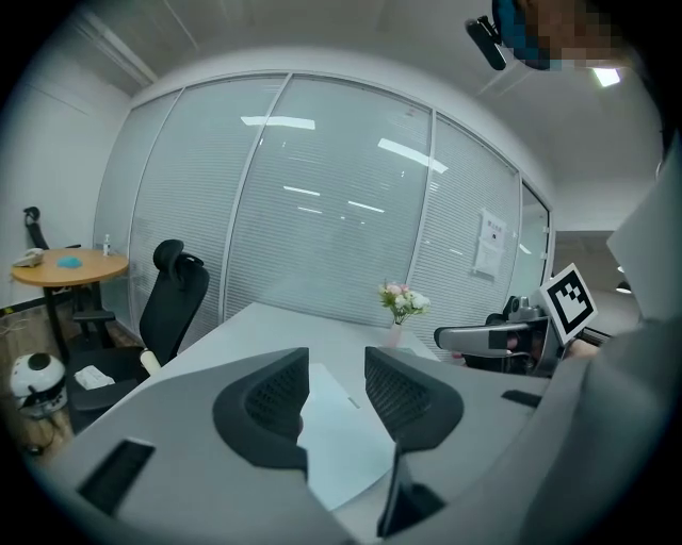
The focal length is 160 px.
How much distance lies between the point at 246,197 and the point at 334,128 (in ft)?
2.263

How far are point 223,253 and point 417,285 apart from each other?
1225 millimetres

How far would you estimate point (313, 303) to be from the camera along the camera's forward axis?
94.4 cm

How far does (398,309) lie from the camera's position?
2.364 ft

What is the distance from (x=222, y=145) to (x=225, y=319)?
1156 millimetres

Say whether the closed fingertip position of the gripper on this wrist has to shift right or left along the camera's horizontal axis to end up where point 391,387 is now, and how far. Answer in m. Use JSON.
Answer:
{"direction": "right", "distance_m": 0.023}

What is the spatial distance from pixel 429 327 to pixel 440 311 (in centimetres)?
13.7

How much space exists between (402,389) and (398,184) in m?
1.065

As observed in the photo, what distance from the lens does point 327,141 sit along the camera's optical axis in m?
0.833

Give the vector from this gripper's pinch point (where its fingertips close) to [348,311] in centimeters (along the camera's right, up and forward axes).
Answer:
(4.3, -20.6, 85.7)

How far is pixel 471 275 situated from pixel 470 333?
123.4 centimetres

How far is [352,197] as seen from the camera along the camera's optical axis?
89.0 centimetres

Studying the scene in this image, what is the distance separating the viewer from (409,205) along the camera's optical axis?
923 millimetres

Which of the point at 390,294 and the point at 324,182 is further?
the point at 324,182

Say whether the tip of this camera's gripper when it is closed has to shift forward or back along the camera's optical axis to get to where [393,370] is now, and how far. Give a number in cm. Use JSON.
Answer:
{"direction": "back", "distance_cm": 2.7}

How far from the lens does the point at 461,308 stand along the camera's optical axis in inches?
41.28

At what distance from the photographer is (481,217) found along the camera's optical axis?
98.0 centimetres

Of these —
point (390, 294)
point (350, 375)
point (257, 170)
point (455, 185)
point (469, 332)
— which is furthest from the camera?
point (455, 185)

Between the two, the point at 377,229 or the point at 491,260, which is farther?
the point at 491,260

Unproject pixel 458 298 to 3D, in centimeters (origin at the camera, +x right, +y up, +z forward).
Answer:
(87.4, -21.9, 103.4)

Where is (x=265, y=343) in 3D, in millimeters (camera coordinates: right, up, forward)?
(-286, -285, 556)

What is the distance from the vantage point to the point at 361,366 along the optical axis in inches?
21.82

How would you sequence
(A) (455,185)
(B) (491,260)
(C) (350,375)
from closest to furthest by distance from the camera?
(C) (350,375) → (A) (455,185) → (B) (491,260)

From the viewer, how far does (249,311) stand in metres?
0.769

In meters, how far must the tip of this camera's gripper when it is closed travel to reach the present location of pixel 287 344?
0.580

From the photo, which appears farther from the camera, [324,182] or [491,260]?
[491,260]

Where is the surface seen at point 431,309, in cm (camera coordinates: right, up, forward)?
(62.5, -27.9, 101.9)
